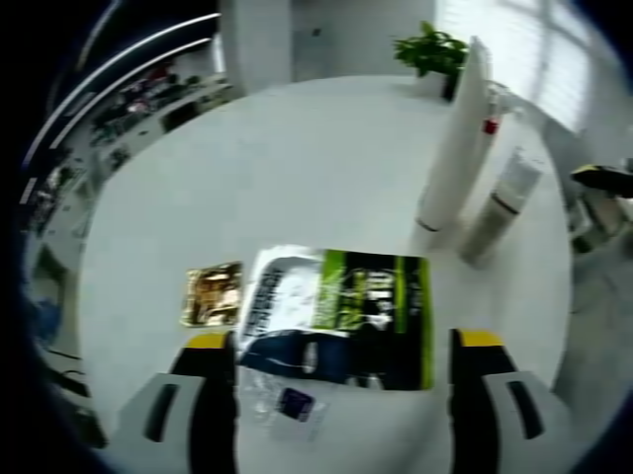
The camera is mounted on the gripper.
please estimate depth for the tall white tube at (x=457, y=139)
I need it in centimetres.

10.2 centimeters.

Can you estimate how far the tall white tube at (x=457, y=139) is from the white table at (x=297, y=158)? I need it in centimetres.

25.1 centimeters.

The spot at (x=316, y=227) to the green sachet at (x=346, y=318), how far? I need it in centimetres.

9.9 centimeters.

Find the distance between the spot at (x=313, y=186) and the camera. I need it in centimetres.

25.7 centimeters.

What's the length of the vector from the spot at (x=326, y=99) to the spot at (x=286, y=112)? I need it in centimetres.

16.2 centimeters.

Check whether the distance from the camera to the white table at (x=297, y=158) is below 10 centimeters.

No.

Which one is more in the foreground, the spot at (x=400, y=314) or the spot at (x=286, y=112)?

The spot at (x=400, y=314).

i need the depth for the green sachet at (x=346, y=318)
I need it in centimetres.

15.4 centimeters.

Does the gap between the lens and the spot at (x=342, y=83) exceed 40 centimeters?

Yes.

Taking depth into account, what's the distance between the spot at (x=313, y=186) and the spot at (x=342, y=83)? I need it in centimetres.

84.2 centimeters.

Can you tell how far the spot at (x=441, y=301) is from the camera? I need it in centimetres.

16.2 centimeters.

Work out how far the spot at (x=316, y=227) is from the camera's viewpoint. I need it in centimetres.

21.4 centimeters.

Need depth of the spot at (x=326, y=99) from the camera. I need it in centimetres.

54.6 centimeters.

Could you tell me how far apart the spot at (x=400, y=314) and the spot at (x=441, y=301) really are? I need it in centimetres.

4.2 centimeters.

